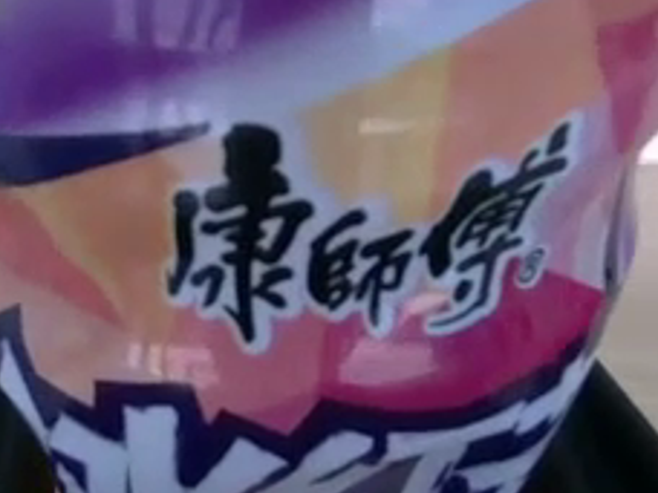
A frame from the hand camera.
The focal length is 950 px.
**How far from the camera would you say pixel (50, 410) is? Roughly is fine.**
Maybe 7 centimetres.

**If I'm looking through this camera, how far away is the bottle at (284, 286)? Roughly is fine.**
It's about 6 centimetres away.

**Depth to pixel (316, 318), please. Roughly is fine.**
Depth: 7 centimetres.

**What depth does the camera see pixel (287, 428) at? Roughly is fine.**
I'd estimate 7 centimetres.

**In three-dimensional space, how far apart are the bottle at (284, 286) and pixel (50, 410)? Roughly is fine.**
My estimate is 2 centimetres.

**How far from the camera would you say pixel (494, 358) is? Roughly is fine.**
Around 7 centimetres.

